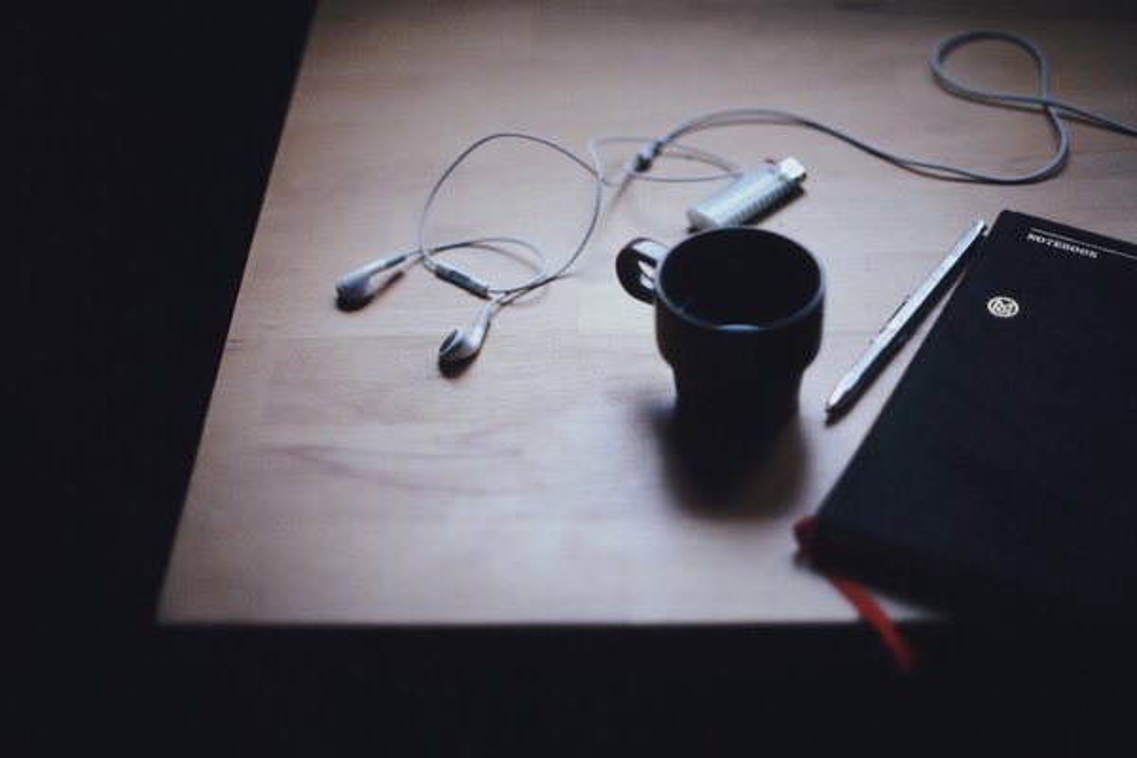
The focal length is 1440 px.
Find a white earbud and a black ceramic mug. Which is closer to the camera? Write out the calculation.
White earbud: at (362, 281), depth: about 73.8 cm
Black ceramic mug: at (730, 321), depth: about 66.8 cm
Comparison: 66.8 < 73.8
Closer to the camera: black ceramic mug
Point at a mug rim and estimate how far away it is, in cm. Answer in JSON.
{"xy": [741, 326], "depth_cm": 61.1}
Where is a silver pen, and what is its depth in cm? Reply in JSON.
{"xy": [902, 323], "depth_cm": 69.7}
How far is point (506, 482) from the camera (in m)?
0.660
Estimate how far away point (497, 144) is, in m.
0.821
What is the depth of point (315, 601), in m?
0.626
